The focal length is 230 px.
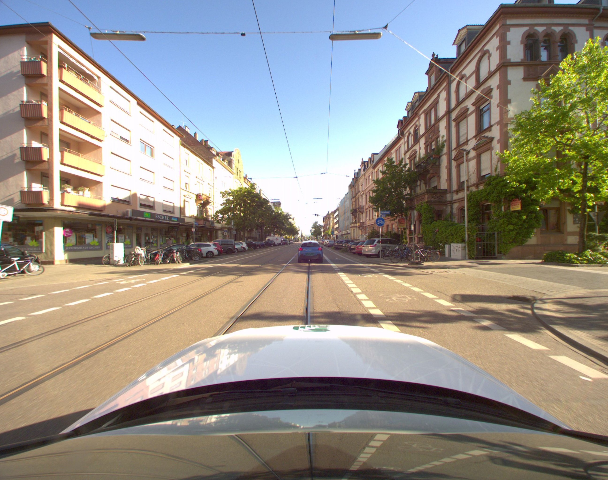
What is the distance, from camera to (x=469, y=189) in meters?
18.0

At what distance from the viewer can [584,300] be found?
5422mm

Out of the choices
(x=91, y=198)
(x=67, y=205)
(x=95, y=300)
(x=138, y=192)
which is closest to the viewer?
(x=95, y=300)

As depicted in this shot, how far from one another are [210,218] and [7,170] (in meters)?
24.9

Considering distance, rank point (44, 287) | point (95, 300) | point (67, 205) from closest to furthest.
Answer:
1. point (95, 300)
2. point (44, 287)
3. point (67, 205)

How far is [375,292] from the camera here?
259 inches

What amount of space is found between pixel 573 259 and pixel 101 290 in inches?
814

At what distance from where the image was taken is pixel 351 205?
73.2 metres

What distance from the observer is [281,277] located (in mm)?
9309

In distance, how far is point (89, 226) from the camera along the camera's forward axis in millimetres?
18192

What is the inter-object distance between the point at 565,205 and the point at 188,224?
38054mm

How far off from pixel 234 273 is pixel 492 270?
11.9 metres

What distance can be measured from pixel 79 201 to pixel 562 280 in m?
27.0

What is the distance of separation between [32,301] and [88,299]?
5.18 ft

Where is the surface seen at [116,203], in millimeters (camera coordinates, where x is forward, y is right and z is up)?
(19973, -16810, 3085)

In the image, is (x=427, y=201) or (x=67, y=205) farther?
(x=427, y=201)

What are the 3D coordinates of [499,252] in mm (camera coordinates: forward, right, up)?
(14876, 12495, -864)

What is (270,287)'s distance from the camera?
7.49 meters

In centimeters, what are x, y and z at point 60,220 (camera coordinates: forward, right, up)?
(1555, -1693, 125)

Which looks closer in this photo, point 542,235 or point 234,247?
point 542,235

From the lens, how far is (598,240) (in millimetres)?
12050

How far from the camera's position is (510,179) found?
508 inches

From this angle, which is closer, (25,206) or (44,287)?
(44,287)
